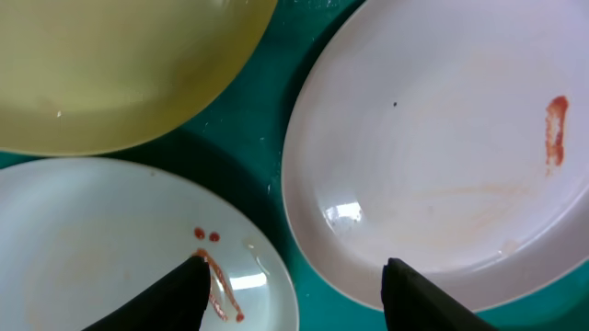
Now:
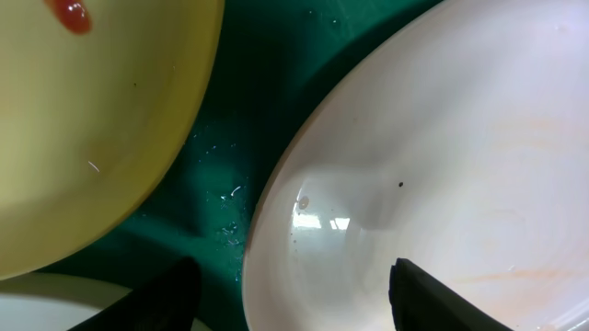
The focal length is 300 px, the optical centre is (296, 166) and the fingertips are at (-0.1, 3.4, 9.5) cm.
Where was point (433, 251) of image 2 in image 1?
[418, 166]
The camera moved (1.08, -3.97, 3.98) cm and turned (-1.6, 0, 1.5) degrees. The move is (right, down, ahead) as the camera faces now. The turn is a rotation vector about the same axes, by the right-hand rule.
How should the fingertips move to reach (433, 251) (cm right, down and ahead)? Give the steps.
Match in image 1: (418, 166)
Lens distortion: small
Without the rotation = (418, 166) rotated by (1.6, 0, -1.5) degrees = (418, 154)
Shift in y = 154 - 251 = -97 px
Pixels from centre = 154 - 166 = -12 px
Depth = (focal length * move down - pixels from centre * move ahead) / shift = (300 * (-3.97) - (-12) * 3.98) / (-97) = (-1191 - (-47.76)) / (-97) = -1143.24 / (-97) = 11.8 cm
Right of the camera = (x - centre x) * depth / focal length = (433 - 296) * 11.8 / 300 = 5.4 cm
Down from the camera = (y - centre y) * depth / focal length = (251 - 166) * 11.8 / 300 = 3.3 cm
From the fingertips = (right, down, depth) - fingertips = (5.4, 3.3, 11.8) - (-0.1, 3.4, 9.5) = (5.5, -0.1, 2.3) cm
Between the fingers? no
